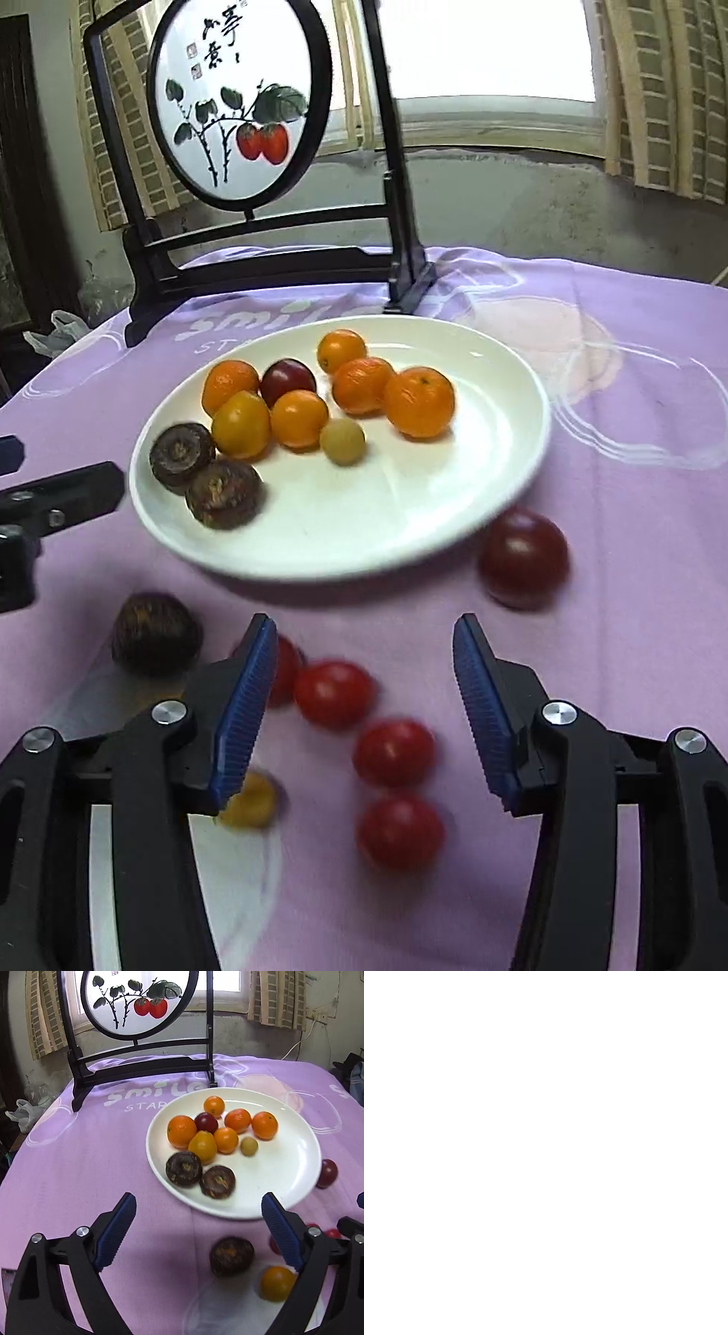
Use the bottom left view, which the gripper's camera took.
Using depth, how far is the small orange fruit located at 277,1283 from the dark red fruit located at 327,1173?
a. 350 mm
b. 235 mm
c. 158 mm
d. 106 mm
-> c.
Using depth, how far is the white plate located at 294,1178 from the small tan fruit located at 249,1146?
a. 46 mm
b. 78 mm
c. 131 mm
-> b.
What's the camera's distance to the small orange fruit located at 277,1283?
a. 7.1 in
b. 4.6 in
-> b.
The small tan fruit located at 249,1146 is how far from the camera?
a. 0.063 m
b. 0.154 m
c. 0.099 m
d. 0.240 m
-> d.
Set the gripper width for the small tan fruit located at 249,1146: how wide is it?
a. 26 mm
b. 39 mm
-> a.
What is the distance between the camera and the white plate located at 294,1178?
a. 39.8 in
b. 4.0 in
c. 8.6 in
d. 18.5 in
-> c.
